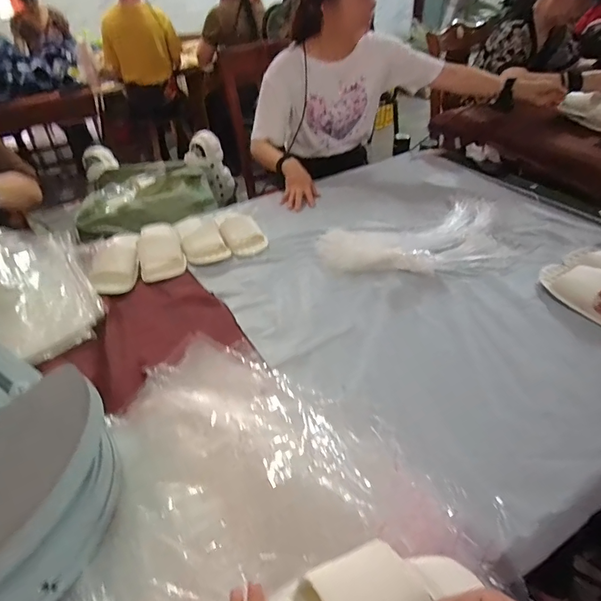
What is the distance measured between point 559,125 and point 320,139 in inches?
24.93

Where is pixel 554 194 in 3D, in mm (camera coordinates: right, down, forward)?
(623, -259, 1018)

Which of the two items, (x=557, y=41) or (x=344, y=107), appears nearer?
(x=344, y=107)

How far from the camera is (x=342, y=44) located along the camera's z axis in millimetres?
1088

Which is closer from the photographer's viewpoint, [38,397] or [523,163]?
[38,397]

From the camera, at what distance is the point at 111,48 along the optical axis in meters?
1.983

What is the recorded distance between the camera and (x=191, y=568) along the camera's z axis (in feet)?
1.388

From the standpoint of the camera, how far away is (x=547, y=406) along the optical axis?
59.6 centimetres

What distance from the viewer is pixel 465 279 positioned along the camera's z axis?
79.8 cm

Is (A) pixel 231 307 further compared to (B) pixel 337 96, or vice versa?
(B) pixel 337 96

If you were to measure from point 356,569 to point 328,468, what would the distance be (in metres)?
0.095

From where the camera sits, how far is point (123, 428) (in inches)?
23.16

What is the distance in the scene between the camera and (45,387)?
0.480 m

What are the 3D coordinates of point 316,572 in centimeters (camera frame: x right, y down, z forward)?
(1.3, 21.7, 33.1)

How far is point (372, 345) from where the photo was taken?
0.698 meters

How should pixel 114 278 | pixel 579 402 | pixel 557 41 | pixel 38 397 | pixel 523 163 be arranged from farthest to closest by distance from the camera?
pixel 557 41, pixel 523 163, pixel 114 278, pixel 579 402, pixel 38 397

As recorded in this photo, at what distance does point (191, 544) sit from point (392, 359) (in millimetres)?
388

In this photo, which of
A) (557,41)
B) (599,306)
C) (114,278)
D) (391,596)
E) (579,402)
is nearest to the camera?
(391,596)

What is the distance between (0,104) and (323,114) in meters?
1.824

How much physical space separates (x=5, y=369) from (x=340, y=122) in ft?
3.352

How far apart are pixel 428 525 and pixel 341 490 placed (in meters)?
0.130

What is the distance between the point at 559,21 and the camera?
1.290 metres

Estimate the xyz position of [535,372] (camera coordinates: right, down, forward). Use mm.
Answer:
(362, 111, 641)
